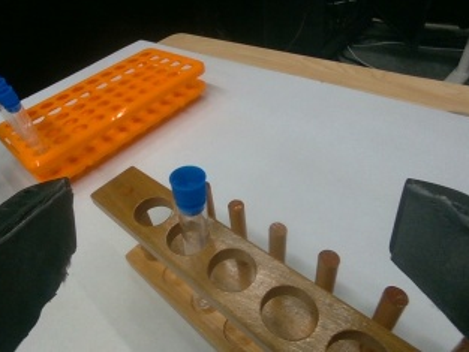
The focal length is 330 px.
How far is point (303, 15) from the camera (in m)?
1.478
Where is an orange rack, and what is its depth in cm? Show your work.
Pixel: (95, 117)
Edge pixels: (20, 160), (198, 61)
Size in the image = √((198 − 20)² + (160 − 61)²) = 204 px
True size ≈ 23.9 cm
Distance from the camera = focal length × true size / size in the image = 330 × 23.9 / 204 = 38.7 cm
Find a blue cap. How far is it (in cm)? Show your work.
Pixel: (186, 178)
Edge pixels: (188, 167), (188, 213)
Size in the image = 213 − 167 = 46 px
True size ≈ 2.1 cm
Distance from the camera = focal length × true size / size in the image = 330 × 2.1 / 46 = 15.1 cm
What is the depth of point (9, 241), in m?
0.061
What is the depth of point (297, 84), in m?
0.425
